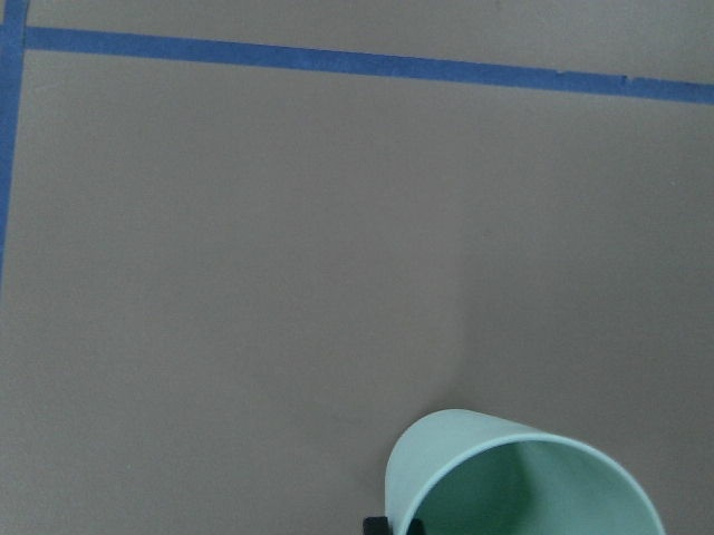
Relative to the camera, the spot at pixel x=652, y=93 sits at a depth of 0.243 m.
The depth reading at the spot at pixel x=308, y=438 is 0.219 m.
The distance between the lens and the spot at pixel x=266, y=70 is 0.227 m.
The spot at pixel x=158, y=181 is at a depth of 0.221 m.
